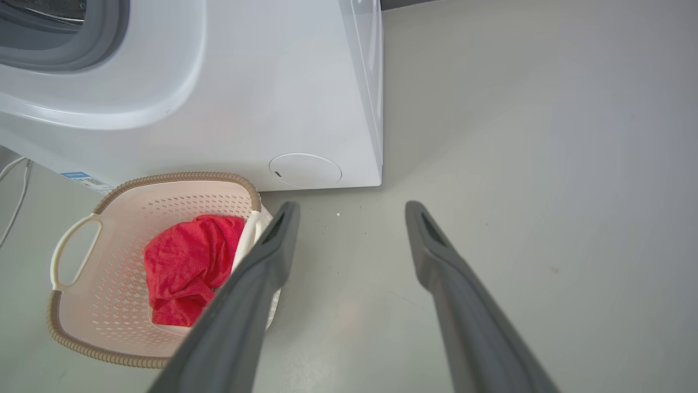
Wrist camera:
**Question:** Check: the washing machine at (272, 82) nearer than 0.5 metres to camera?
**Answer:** Yes

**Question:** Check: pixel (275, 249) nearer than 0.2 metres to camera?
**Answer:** Yes

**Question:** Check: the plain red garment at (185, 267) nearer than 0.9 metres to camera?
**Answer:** Yes

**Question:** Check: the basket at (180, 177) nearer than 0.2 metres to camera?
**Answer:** No

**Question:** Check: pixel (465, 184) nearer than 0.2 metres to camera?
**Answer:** No

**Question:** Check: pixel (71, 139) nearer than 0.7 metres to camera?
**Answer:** Yes

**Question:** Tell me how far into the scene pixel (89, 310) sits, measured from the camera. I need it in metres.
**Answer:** Roughly 0.370 metres

